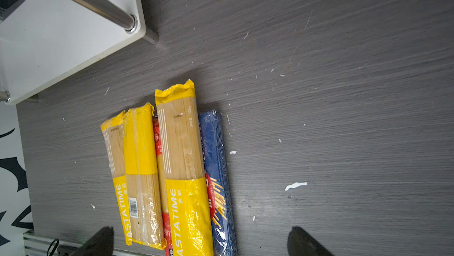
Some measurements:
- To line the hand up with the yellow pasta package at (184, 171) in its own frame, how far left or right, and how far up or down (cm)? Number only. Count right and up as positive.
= (-4, -11)
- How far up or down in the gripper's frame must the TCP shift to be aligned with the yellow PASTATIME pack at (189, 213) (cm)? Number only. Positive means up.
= -16
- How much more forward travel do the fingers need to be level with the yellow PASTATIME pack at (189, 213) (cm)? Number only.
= 15
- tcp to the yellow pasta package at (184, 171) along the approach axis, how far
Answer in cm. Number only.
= 18
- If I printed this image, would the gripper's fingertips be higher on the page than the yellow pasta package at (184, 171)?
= no
